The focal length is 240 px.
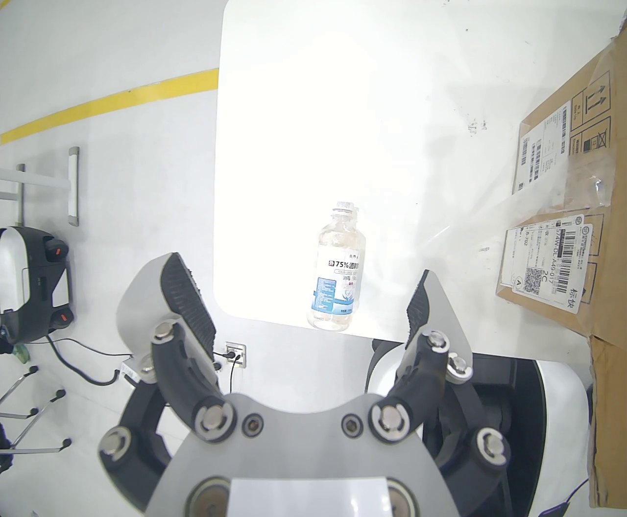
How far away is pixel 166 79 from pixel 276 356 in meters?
1.479

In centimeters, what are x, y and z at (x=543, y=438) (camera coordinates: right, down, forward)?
(62.0, 46.2, 53.2)

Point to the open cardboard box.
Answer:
(563, 195)

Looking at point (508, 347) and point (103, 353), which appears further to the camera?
point (103, 353)

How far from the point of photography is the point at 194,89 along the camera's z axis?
1089mm

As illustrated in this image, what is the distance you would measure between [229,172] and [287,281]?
0.218 meters

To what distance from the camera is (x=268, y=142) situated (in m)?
0.386

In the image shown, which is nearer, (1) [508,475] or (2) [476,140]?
(2) [476,140]

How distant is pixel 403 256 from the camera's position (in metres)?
0.345

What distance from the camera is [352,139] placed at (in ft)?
1.149

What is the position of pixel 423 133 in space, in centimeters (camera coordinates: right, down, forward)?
(16.8, -18.0, 32.4)

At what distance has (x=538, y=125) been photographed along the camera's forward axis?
0.248 meters

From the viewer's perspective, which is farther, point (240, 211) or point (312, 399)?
point (312, 399)

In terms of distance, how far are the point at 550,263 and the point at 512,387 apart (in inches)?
27.70

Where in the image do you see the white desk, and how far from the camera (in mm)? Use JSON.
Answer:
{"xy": [343, 98], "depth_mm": 348}

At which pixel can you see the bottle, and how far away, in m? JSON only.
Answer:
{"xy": [337, 273], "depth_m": 0.312}

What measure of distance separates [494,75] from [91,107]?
192.2cm

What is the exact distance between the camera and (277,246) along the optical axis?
396mm

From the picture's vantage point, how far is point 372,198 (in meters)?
0.350

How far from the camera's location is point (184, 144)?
3.679 ft
